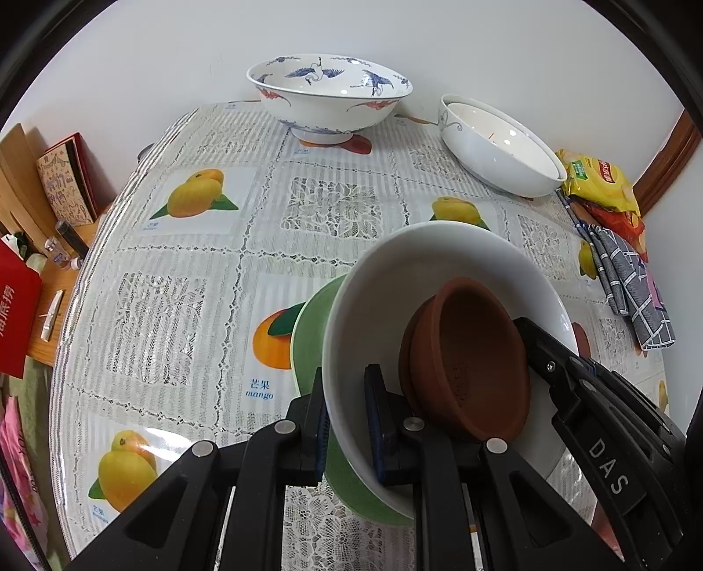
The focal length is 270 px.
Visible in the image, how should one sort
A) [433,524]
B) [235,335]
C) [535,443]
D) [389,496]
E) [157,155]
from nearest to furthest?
[433,524] < [389,496] < [535,443] < [235,335] < [157,155]

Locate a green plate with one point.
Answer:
(311, 334)

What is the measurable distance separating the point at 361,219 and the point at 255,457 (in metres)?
0.193

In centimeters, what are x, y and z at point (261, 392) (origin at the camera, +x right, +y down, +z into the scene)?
(-5.1, 5.1, 14.9)

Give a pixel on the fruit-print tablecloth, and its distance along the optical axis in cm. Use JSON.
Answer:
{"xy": [185, 272], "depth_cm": 17.2}

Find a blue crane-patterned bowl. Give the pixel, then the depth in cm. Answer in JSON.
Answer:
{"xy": [328, 96], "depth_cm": 17.2}

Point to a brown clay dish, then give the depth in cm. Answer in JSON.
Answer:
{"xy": [474, 359], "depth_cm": 11.8}

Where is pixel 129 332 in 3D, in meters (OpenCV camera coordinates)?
(-0.155, 0.019, 0.147)

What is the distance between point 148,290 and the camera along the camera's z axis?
0.161 metres

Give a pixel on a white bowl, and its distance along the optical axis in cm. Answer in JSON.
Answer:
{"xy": [386, 284], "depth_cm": 11.0}

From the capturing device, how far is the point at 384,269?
0.347 ft

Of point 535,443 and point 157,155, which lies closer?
point 535,443

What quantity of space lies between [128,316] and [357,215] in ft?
0.652

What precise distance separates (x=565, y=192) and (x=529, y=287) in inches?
15.16

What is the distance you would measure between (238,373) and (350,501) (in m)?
0.098

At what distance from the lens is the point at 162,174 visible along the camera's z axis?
21.1cm

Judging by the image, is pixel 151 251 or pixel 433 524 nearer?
pixel 433 524

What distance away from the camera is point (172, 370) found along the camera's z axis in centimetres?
14.3

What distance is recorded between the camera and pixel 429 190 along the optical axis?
0.251 meters

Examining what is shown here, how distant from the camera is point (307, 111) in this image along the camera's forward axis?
19.3 cm

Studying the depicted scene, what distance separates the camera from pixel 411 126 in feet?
1.042

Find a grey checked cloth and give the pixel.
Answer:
(628,284)

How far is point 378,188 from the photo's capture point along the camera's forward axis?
9.38 inches
